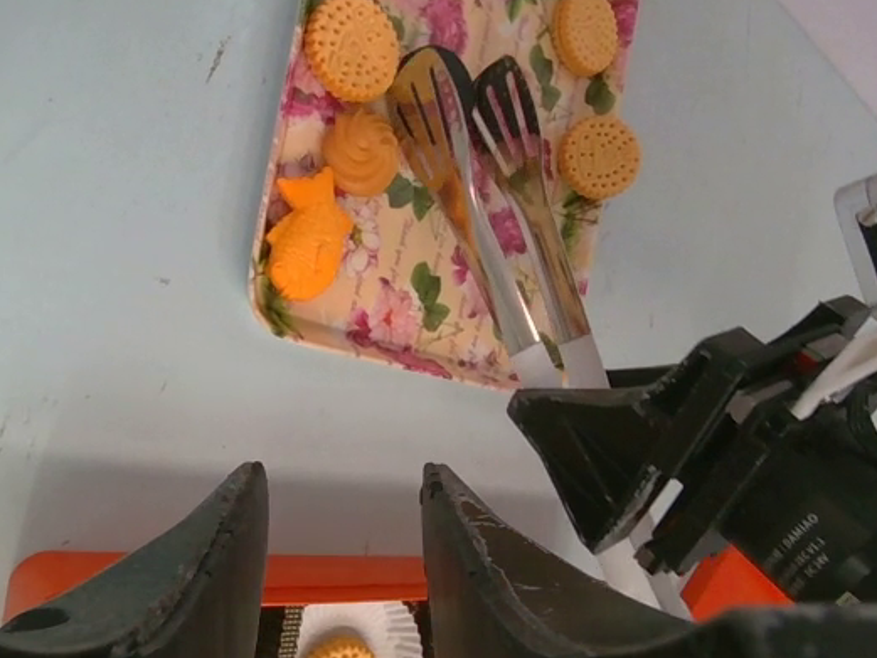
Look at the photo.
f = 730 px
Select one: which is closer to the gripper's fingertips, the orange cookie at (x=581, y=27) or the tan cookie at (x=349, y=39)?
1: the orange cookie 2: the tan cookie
2

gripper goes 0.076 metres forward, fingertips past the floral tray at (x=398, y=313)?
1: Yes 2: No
2

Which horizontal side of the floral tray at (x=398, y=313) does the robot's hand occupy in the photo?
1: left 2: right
1

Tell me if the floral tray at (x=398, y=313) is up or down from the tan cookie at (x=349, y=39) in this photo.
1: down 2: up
1

